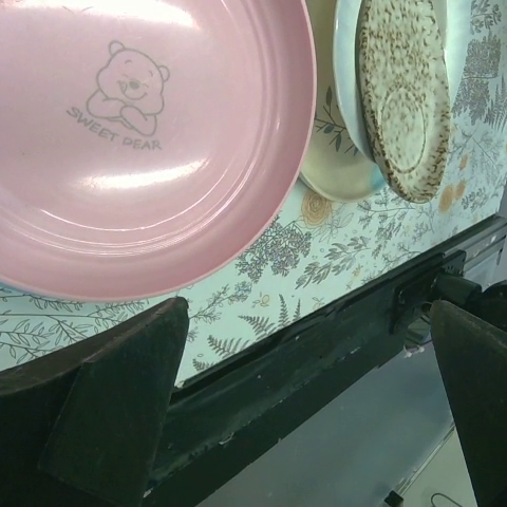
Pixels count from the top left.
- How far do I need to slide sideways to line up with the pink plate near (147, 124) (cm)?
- 8.1 centimetres to the left
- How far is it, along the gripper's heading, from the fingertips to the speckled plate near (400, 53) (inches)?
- 9.2 inches
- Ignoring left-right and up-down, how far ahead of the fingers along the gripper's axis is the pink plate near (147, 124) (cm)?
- 10.0 centimetres
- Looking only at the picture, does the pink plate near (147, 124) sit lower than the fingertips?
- no
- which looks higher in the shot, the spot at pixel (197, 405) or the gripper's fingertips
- the gripper's fingertips
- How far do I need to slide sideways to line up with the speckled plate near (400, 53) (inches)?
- 2.6 inches to the right
